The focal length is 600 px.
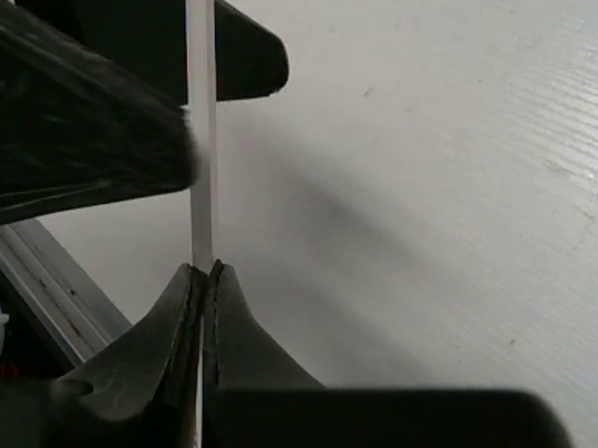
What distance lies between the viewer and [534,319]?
271 mm

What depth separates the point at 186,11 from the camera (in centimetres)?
15.0

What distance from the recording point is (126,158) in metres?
0.101

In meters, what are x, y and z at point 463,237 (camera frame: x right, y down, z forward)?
(0.076, 0.006, 0.291)

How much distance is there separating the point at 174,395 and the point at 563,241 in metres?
0.233

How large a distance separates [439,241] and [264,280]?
0.102m

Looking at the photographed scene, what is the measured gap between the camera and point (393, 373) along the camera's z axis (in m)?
0.300

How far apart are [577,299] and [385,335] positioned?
0.087m

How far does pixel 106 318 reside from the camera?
0.412m

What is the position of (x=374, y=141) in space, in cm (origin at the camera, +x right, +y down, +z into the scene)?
(3.9, -4.3, 32.2)

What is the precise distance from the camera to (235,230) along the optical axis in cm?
36.1

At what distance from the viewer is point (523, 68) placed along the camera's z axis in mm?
288

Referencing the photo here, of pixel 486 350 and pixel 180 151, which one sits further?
pixel 486 350

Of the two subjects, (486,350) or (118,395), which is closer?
(118,395)

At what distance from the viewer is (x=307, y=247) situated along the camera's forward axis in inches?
13.16

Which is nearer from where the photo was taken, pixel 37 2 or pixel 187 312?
pixel 187 312

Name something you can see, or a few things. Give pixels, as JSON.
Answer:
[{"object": "white chopstick", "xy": [198, 66]}]

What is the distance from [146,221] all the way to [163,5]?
0.263 meters
